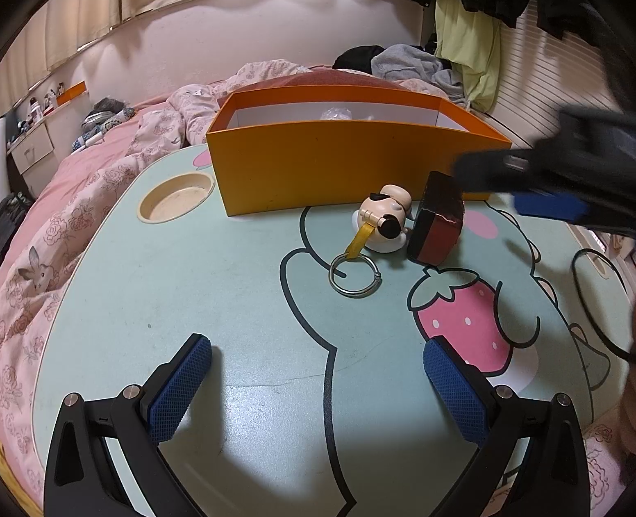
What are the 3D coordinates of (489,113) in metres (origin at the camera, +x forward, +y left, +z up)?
(0.684, -0.657, 0.562)

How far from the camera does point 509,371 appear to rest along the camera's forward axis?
0.098m

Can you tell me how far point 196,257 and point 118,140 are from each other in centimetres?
104.1

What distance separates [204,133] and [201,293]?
45.2cm

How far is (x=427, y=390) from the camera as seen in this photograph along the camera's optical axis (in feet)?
0.318

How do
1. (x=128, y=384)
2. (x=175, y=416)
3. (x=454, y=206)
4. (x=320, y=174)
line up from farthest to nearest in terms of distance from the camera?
(x=320, y=174) > (x=454, y=206) > (x=128, y=384) > (x=175, y=416)

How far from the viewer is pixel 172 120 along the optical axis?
1.593 ft

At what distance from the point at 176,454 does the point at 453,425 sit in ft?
0.413

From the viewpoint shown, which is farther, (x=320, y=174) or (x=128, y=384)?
(x=320, y=174)

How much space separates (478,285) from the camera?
0.447 feet

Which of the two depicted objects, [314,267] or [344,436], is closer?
[344,436]

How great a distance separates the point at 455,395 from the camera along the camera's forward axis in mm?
73

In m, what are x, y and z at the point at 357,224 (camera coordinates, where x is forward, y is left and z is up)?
(0.151, -0.024, 0.020)

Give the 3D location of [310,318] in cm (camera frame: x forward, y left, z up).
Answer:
(12.3, 0.4, -3.0)

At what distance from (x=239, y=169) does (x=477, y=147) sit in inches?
6.91

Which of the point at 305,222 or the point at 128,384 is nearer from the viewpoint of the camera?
the point at 128,384

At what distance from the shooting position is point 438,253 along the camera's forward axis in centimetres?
13.7

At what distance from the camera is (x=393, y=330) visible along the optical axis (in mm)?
118

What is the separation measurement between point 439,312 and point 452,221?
49mm

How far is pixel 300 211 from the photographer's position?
0.585ft

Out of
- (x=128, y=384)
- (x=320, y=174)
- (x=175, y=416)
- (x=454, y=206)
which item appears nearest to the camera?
(x=175, y=416)

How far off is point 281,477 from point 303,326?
73 millimetres

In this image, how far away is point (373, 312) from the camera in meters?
0.125
